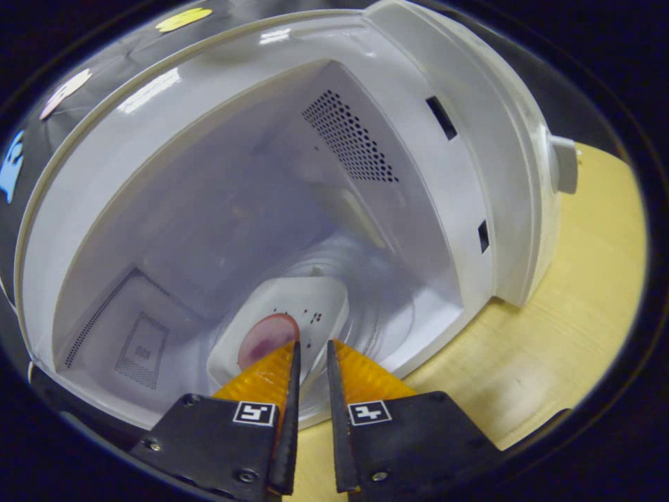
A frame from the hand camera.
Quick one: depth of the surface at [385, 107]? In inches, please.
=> Close to 2.6 inches.
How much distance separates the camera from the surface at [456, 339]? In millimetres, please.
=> It's about 151 millimetres away.
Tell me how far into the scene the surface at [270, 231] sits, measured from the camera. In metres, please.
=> Approximately 0.330 metres.
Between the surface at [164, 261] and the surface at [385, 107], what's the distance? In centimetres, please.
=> ~32.5 centimetres
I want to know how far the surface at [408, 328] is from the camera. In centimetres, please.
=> I'd say 15.4 centimetres.
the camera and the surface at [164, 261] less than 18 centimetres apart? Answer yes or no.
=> no
